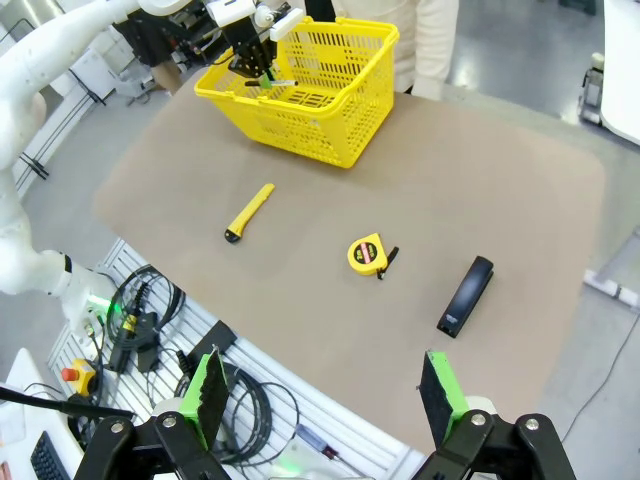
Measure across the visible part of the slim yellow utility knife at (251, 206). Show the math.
True size ~ 14.2 cm
Edges: (228, 241), (267, 184)
Size in pixels = sqrt((267 - 228)**2 + (241 - 184)**2) = 69 px
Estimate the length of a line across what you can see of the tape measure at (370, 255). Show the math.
True size ~ 6.4 cm
Edges: (360, 273), (380, 238)
Size in pixels = sqrt((380 - 360)**2 + (273 - 238)**2) = 40 px
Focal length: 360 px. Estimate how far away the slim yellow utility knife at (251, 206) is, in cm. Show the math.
Distance from the camera = focal length * true size / size in pixels = 360 * 14.2 / 69 = 74.1 cm
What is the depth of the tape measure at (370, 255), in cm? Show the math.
Distance from the camera = focal length * true size / size in pixels = 360 * 6.4 / 40 = 57.6 cm
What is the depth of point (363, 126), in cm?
61.7
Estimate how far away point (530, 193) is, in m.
0.517
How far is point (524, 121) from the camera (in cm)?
155.1
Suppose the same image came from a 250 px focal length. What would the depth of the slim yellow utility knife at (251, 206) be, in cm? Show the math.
Distance from the camera = focal length * true size / size in pixels = 250 * 14.2 / 69 = 51.4 cm
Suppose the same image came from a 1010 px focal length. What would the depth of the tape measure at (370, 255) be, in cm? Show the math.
Distance from the camera = focal length * true size / size in pixels = 1010 * 6.4 / 40 = 161.6 cm
